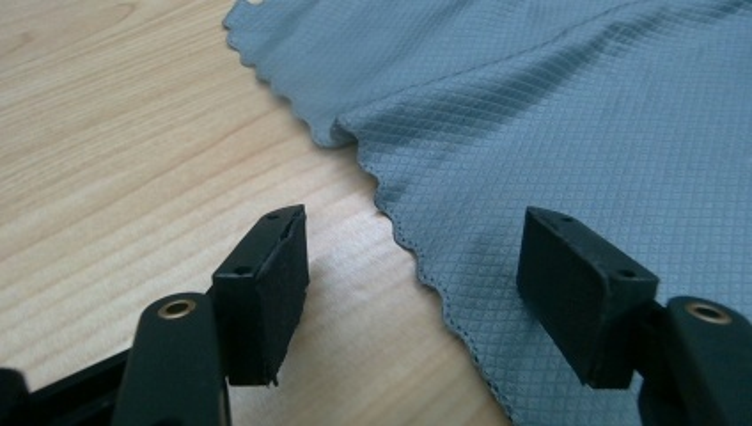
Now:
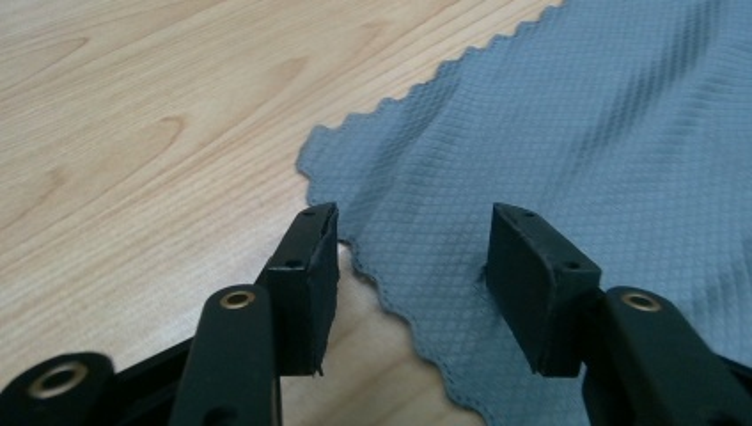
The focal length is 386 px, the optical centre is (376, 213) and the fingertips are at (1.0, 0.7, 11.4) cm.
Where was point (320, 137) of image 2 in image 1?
[244, 7]
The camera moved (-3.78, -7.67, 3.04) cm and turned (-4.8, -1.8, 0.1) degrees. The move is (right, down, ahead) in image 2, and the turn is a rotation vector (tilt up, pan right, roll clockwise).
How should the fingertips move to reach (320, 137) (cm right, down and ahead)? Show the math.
Match in image 1: (244, 7)
Lens distortion: small
With the camera's turn undone = (244, 7) rotated by (4.8, 1.8, -0.1) degrees = (251, -34)
Shift in y = -34 − 137 = -171 px
Pixels from centre = -34 − 213 = -247 px
Depth = (focal length × move down − pixels from centre × move ahead) / shift = (386 × (-7.67) − (-247) × 3.04) / (-171) = (-2960.62 − (-750.88)) / (-171) = -2209.74 / (-171) = 12.9 cm
Right of the camera = (x − centre x) × depth / focal length = (320 − 376) × 12.9 / 386 = -1.9 cm
Down from the camera = (y − centre y) × depth / focal length = (137 − 213) × 12.9 / 386 = -2.5 cm
From the fingertips = (right, down, depth) − fingertips = (-1.9, -2.5, 12.9) − (1.0, 0.7, 11.4) = (-2.9, -3.2, 1.5) cm
Between the fingers? no
